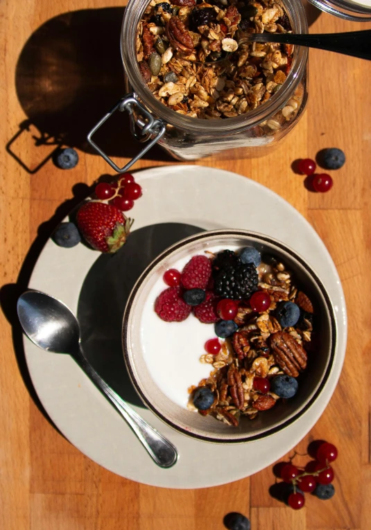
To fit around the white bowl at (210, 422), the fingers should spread 124 millimeters.
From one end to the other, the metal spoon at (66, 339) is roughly 144 millimeters.
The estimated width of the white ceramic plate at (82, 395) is 205 millimeters.
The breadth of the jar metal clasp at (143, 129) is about 35 millimeters.
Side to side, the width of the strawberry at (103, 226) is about 35 millimeters.
